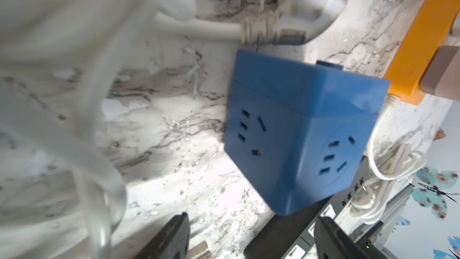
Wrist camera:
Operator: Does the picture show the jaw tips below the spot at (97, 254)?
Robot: no
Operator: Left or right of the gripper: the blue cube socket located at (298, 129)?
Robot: right
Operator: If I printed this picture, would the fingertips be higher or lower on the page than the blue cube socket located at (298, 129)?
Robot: lower
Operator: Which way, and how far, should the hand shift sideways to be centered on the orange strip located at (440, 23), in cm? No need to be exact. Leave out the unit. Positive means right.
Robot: 19
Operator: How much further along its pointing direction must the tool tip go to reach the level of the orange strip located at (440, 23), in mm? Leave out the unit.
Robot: 144
